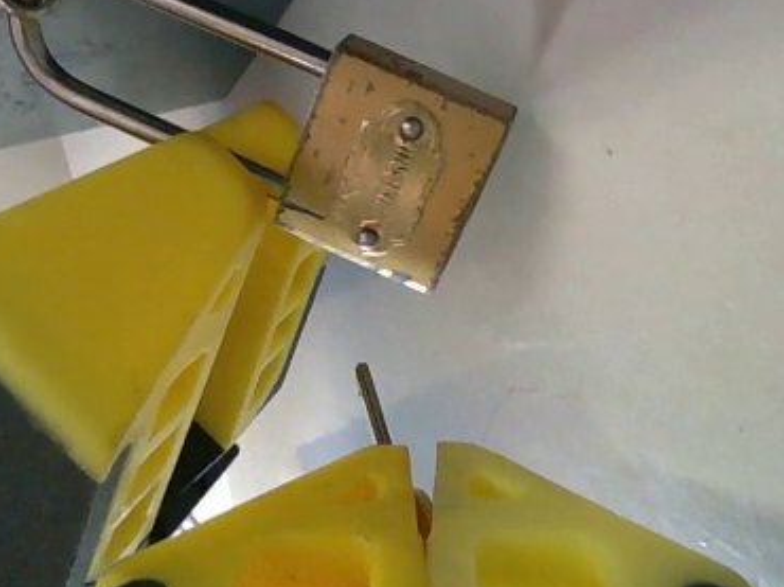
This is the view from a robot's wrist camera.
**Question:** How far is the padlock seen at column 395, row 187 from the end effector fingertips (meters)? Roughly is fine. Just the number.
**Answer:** 0.04

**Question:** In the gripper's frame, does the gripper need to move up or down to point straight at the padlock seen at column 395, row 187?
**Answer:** up

